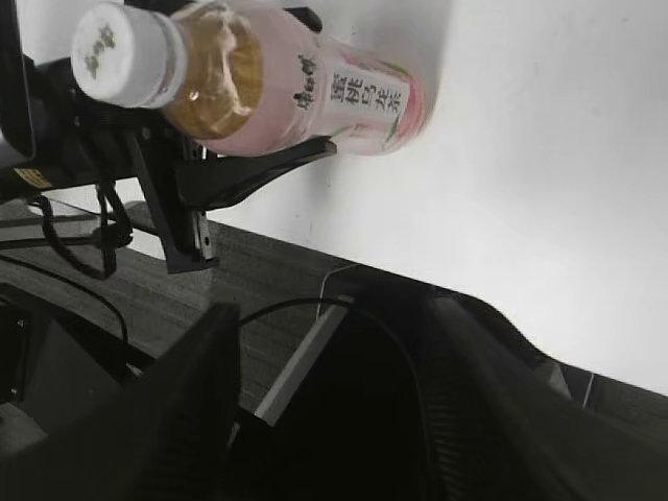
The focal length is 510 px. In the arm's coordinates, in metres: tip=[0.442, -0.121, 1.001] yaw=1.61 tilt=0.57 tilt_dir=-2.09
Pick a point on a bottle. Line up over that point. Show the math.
Bottle: at (314, 99)
Going straight down, the gripper lands at: (497, 228)
Offset right in the picture ≈ -0.046 m
Offset up in the picture ≈ 0.065 m
Picture right, in the arm's axes = (cos(yaw), sin(yaw)) = (cos(1.61), sin(1.61)) = (-0.039, 0.999)
Picture up, in the arm's axes = (-sin(yaw), cos(yaw)) = (-0.999, -0.039)
Move = offset right · picture right + offset up · picture up = -0.046 · (-0.039, 0.999) + 0.065 · (-0.999, -0.039) = (-0.063, -0.048) m
Target = tip + move = (0.442, -0.121) + (-0.063, -0.048) = (0.379, -0.169) m
Length of the move = √((-0.063)² + (-0.048)²) = 0.079 m
Lined up to begin with (within 0.02 m)? 0.079 ≥ 0.02, so no
